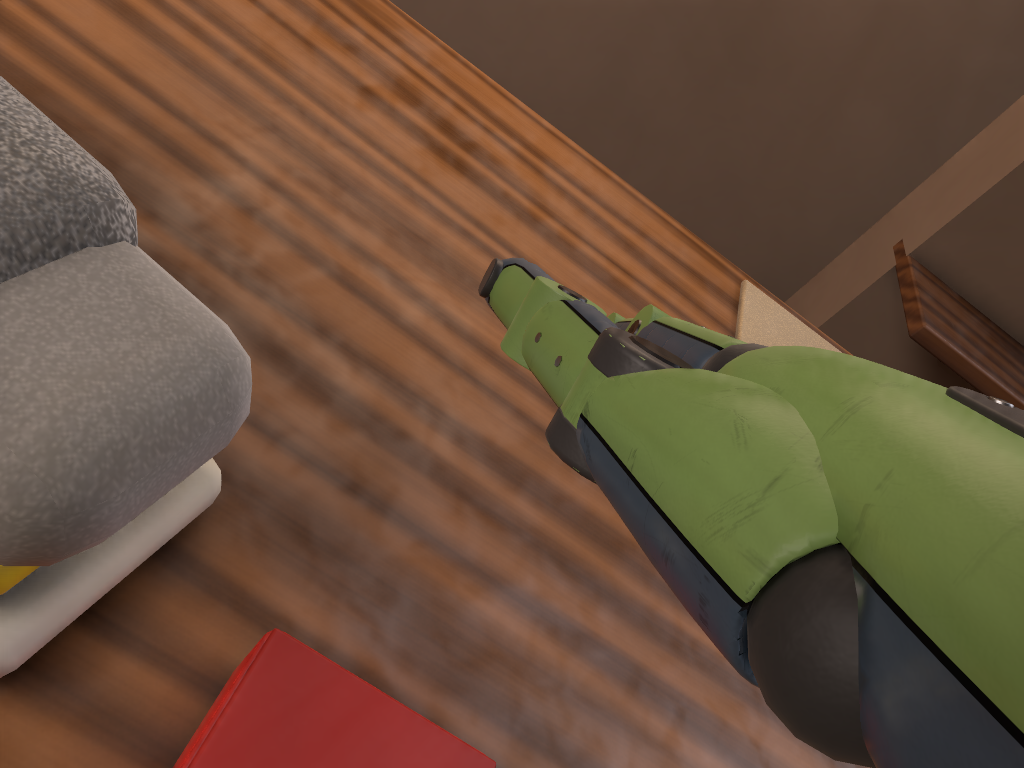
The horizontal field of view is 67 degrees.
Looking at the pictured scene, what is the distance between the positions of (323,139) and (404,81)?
0.592ft

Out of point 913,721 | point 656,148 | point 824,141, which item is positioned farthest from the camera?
point 656,148

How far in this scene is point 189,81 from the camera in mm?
639

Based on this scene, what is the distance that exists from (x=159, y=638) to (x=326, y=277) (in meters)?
0.295

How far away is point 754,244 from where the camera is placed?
66.75 inches

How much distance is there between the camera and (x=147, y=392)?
0.279 meters

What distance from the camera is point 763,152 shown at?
5.165 ft

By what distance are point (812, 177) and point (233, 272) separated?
135.4cm

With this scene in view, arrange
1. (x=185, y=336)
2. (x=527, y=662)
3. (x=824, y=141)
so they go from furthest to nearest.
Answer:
(x=824, y=141) > (x=527, y=662) > (x=185, y=336)

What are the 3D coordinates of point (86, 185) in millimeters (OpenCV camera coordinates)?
(-166, -77, 303)

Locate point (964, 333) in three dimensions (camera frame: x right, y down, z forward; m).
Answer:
(0.699, -0.078, 1.200)

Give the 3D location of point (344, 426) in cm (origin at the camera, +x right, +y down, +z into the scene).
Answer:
(-11.1, 2.8, 51.4)

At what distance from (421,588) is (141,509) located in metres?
0.218

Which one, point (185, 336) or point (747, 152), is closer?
point (185, 336)

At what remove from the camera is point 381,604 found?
1.483 ft

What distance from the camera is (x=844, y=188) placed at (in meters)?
1.572

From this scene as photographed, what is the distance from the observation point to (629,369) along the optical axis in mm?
117

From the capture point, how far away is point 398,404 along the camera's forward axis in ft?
1.807

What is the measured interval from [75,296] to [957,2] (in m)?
1.533

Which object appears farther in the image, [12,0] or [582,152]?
[582,152]

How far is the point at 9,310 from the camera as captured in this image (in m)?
0.266

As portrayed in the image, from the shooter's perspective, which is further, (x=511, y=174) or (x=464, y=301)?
(x=511, y=174)

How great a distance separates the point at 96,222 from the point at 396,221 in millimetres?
386
